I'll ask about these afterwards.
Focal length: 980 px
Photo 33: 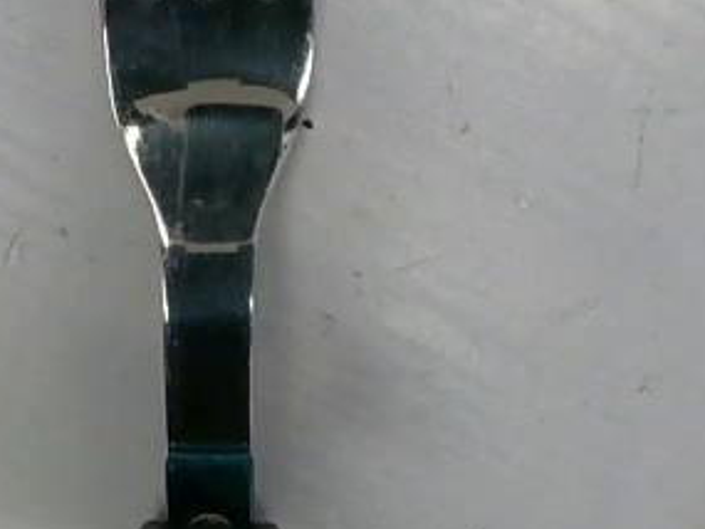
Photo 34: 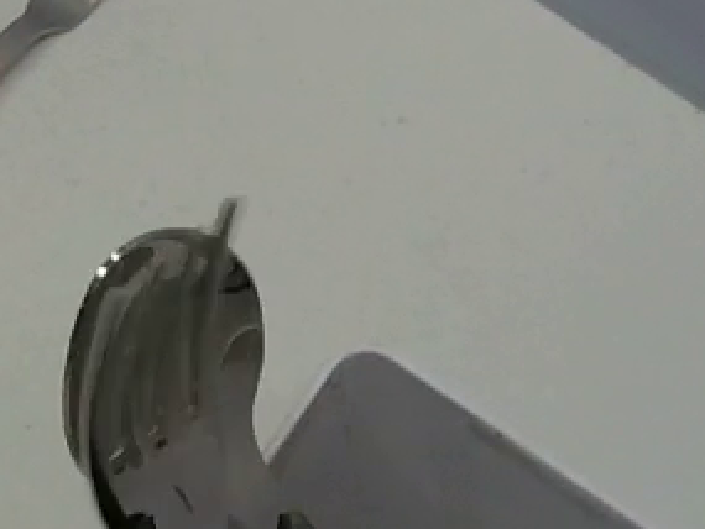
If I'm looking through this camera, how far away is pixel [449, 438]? ~19.3 centimeters
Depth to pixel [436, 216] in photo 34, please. ~40.4 centimeters
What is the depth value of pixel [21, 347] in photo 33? ~12.8 centimeters
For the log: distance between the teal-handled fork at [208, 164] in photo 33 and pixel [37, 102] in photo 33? ~2.2 centimeters
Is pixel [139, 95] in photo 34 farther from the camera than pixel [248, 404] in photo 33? Yes
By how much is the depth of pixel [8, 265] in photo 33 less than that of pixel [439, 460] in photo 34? 7.3 centimeters
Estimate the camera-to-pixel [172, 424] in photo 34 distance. ~14.3 centimeters
